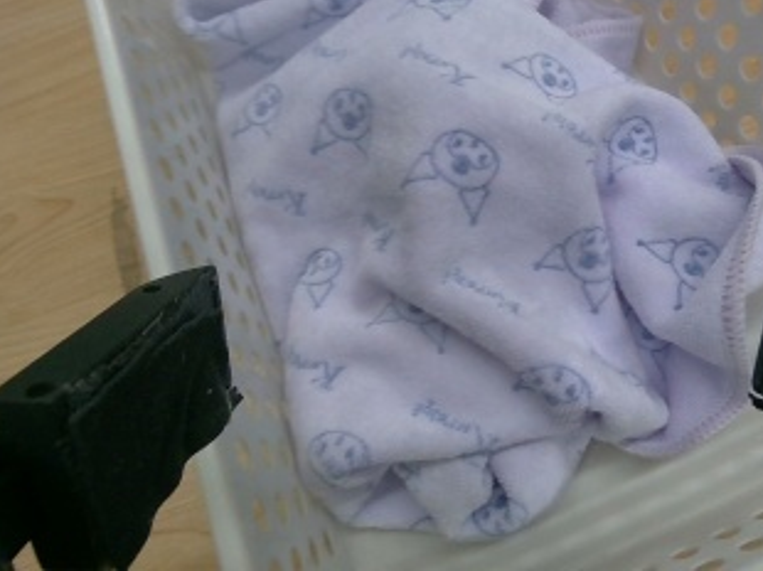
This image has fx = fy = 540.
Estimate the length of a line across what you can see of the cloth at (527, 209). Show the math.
True span ≈ 19.4 cm
Edge pixels: (257, 282), (749, 150)
Span in the image = √((749 − 257)² + (282 − 150)²) = 509 px
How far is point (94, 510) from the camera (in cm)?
5.8
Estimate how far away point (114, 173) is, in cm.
24.4
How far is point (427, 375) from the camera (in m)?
0.17
